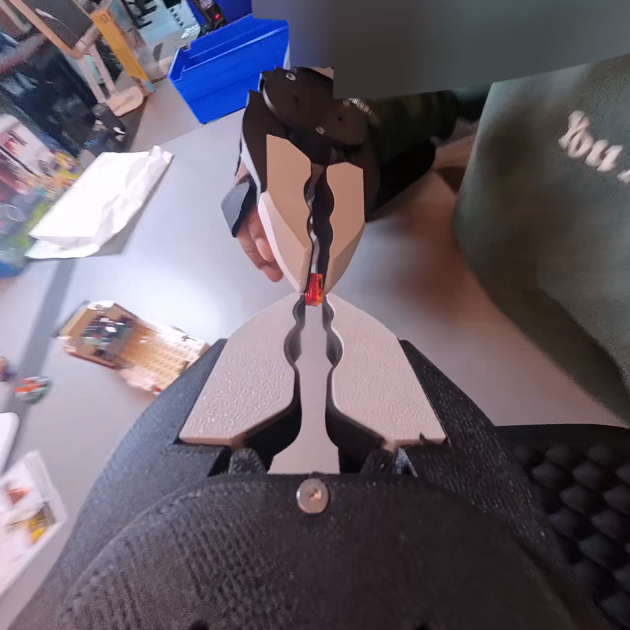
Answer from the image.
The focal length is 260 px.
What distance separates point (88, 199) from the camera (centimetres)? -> 47.2 centimetres
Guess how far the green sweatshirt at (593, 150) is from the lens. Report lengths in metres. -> 0.149 metres
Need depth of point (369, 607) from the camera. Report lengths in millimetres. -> 38 millimetres
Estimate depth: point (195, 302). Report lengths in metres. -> 0.336 metres
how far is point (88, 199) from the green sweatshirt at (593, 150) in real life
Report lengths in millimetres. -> 659 millimetres
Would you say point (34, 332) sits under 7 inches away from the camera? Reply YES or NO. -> NO
